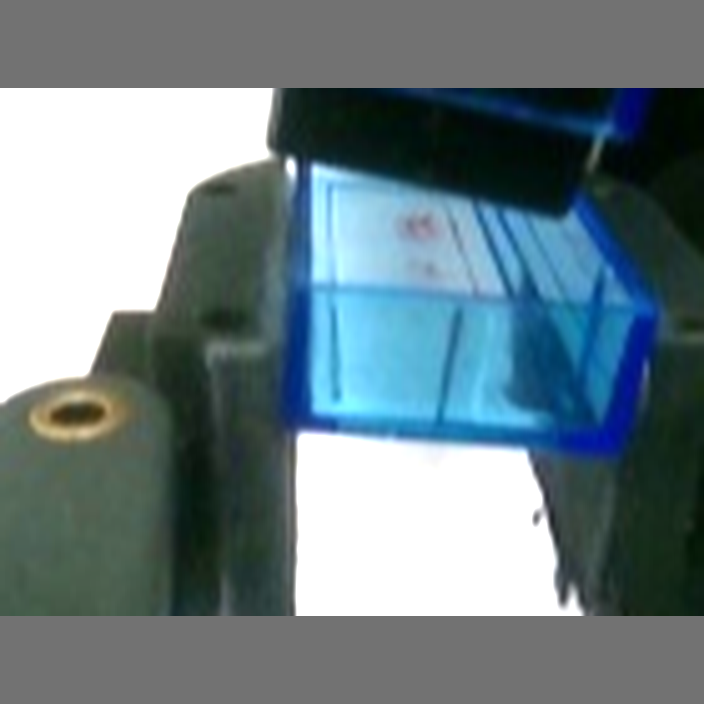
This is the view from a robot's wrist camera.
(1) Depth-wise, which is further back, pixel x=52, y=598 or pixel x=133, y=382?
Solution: Pixel x=133, y=382.
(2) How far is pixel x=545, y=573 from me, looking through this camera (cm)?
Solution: 21.4 centimetres.
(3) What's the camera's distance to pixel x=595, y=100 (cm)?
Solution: 8.8 centimetres.
